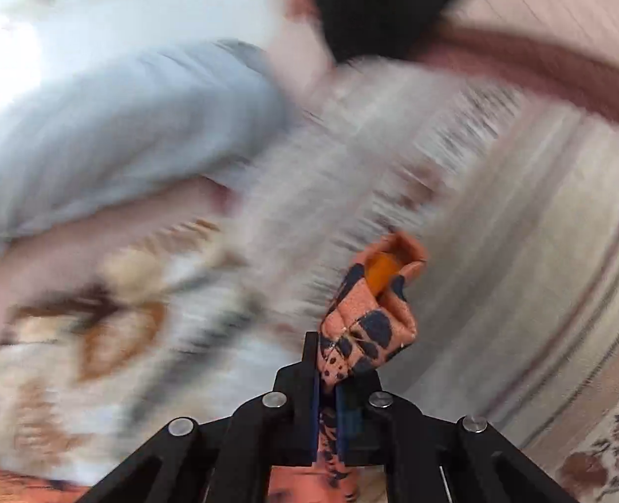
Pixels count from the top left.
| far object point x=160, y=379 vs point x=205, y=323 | Point x=205, y=323 |
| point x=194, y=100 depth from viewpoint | 29.2 cm |
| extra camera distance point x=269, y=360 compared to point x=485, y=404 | 12.4 cm |
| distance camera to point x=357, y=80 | 32.6 cm |
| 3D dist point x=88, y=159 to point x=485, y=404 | 43.2 cm |
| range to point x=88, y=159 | 26.3 cm |
